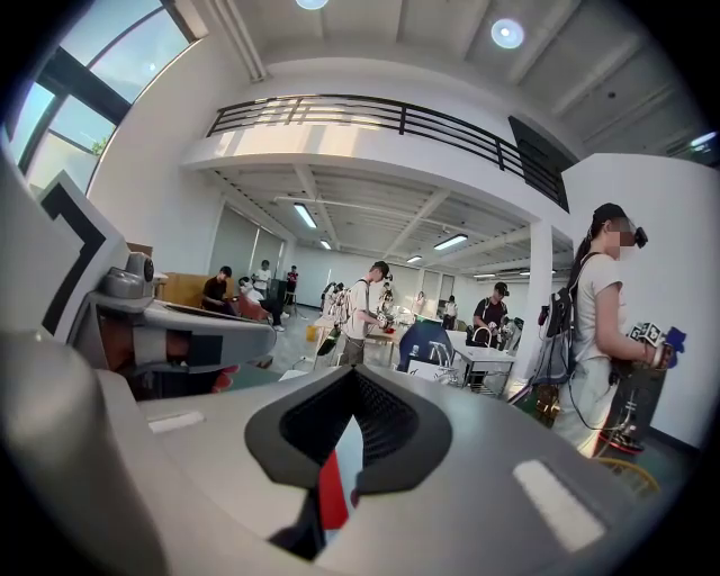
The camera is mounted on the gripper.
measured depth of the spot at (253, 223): 13.1 feet.
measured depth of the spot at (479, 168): 4.8 feet.
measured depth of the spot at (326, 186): 8.4 feet.
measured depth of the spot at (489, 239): 9.8 feet.
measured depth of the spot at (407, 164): 4.9 feet.
